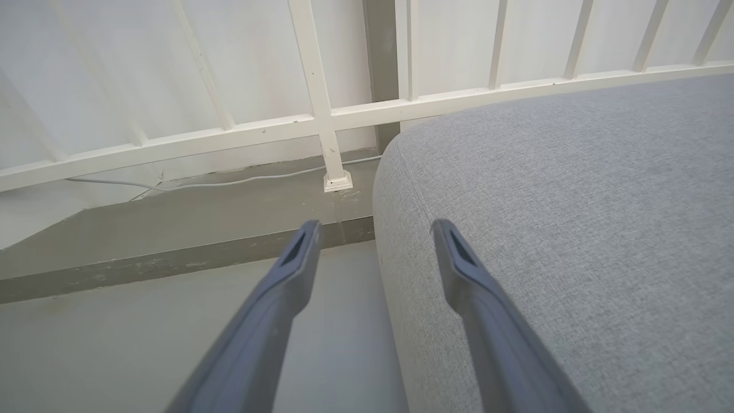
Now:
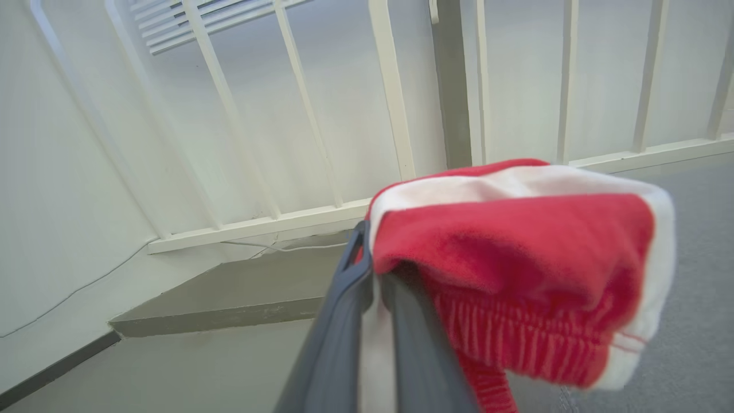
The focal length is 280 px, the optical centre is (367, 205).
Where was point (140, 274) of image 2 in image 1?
out of view
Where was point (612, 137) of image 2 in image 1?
[542, 67]
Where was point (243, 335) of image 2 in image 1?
[113, 297]
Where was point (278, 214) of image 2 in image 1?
[144, 140]
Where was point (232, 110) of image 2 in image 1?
out of view
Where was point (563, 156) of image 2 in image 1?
[496, 76]
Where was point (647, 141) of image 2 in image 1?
[579, 70]
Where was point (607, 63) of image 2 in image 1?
out of view
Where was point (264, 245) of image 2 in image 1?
[143, 184]
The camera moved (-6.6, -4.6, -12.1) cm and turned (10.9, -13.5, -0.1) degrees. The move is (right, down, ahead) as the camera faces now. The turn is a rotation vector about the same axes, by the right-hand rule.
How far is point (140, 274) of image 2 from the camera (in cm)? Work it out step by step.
In image 1: out of view, so can't triangulate
Depth ~ 88.8 cm
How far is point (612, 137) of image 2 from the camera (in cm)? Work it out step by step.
In image 1: (542, 67)
Lens distortion: too large to triangulate
Depth ~ 86.3 cm
